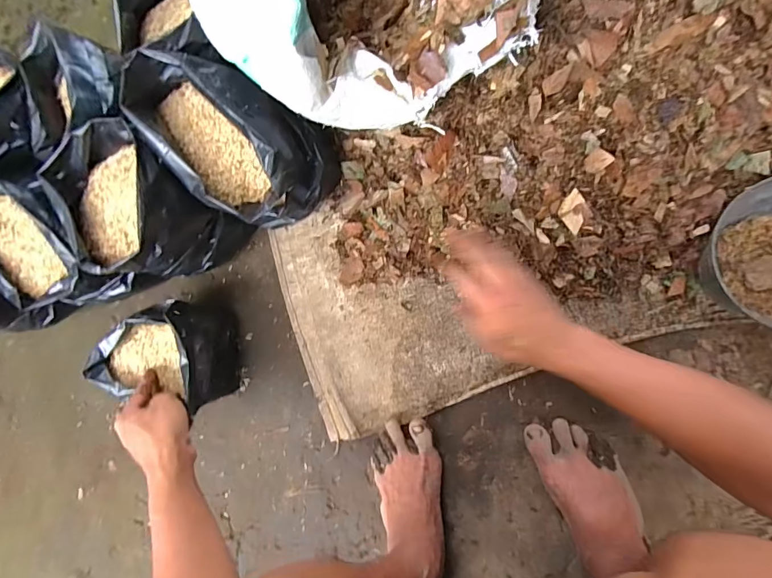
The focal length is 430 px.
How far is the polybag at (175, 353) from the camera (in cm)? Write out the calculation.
Edges: (83, 369), (242, 368)
Physical size ≈ 21.8 cm
Apparent size = sqrt((242 - 83)^2 + (369 - 368)^2) = 159 px
Depth = focal length * physical size / apparent size = 430 * 21.8 / 159 = 59.0 cm
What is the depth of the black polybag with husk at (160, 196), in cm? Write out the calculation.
Edges: (66, 138), (222, 264)
Physical size ≈ 26.7 cm
Apparent size = sqrt((222 - 66)^2 + (264 - 138)^2) = 201 px
Depth = focal length * physical size / apparent size = 430 * 26.7 / 201 = 57.1 cm
